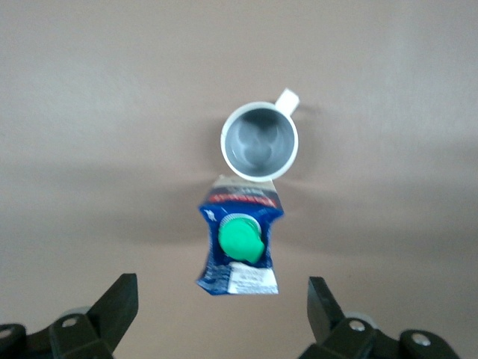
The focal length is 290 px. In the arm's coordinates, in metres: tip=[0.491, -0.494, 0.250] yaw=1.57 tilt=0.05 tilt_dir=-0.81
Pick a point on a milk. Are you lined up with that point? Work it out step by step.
Milk: pixel (240, 245)
Spot straight below the gripper: (231, 248)
Gap right in the picture ≈ 0.007 m
Gap up in the picture ≈ 0.002 m
Picture right, in the arm's axes = (cos(yaw), sin(yaw)) = (cos(1.57), sin(1.57)) = (0.001, 1.000)
Picture up, in the arm's axes = (-sin(yaw), cos(yaw)) = (-1.000, 0.001)
Move = gap right · picture right + gap up · picture up = 0.007 · (0.001, 1.000) + 0.002 · (-1.000, 0.001) = (-0.002, 0.007) m
Goal = tip + move = (0.491, -0.494) + (-0.002, 0.007) = (0.489, -0.487) m
Distance to move = √((-0.002)² + 0.007²) = 0.007 m
Lined up (within 0.02 m)? 0.007 < 0.02, so yes
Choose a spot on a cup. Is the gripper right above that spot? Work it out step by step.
Cup: pixel (259, 141)
Spot straight below the gripper: (231, 248)
Gap right in the picture ≈ 0.028 m
Gap up in the picture ≈ 0.089 m
Picture right, in the arm's axes = (cos(yaw), sin(yaw)) = (cos(1.57), sin(1.57)) = (0.001, 1.000)
Picture up, in the arm's axes = (-sin(yaw), cos(yaw)) = (-1.000, 0.001)
Move = gap right · picture right + gap up · picture up = 0.028 · (0.001, 1.000) + 0.089 · (-1.000, 0.001) = (-0.089, 0.028) m
Goal = tip + move = (0.491, -0.494) + (-0.089, 0.028) = (0.402, -0.466) m
Distance to move = √((-0.089)² + 0.028²) = 0.093 m
Lined up (within 0.02 m)? 0.093 ≥ 0.02, so no
